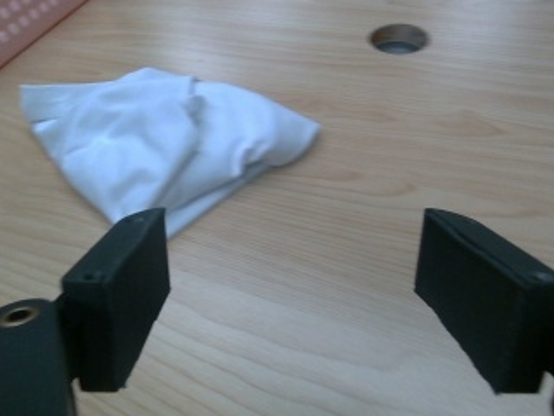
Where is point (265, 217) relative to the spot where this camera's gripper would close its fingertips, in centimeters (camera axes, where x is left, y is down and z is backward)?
(1.1, -0.1, -11.2)

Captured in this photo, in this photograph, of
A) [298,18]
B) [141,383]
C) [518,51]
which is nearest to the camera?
[141,383]

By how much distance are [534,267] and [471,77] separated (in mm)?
259

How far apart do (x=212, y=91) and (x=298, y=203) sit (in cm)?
9.7

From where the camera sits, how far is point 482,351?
0.253ft

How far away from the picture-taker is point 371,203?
223mm

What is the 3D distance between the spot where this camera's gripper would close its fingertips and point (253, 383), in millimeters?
94

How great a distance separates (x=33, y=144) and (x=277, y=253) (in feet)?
0.721

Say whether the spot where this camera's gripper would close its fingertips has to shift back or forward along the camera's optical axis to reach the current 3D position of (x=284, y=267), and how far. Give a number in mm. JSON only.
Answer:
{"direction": "forward", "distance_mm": 91}

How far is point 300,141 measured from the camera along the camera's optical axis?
0.244 m

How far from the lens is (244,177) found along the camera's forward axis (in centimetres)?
24.2

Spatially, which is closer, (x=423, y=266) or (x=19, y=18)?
(x=423, y=266)

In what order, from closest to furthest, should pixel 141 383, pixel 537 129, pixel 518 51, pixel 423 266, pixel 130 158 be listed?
pixel 423 266 → pixel 141 383 → pixel 130 158 → pixel 537 129 → pixel 518 51

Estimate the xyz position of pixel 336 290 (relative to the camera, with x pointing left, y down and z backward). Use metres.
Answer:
(-0.030, 0.042, -0.193)

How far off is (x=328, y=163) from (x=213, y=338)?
0.129 m

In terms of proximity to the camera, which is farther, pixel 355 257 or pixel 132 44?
pixel 132 44

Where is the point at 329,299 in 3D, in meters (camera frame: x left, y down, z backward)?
(-0.026, 0.046, -0.190)

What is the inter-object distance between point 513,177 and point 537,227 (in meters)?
0.035

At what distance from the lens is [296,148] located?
244mm

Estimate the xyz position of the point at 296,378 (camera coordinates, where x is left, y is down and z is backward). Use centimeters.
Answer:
(-0.9, 7.7, -16.9)

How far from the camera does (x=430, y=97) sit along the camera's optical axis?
27.4cm

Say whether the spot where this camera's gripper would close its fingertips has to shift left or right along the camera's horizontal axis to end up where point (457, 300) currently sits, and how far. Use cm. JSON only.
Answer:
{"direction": "right", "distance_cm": 3.5}

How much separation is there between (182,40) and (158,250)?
324 millimetres

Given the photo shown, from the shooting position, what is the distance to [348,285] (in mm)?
194

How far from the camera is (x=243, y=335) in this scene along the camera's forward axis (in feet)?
0.600

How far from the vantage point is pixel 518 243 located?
0.199 metres

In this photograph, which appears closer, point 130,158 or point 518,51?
point 130,158
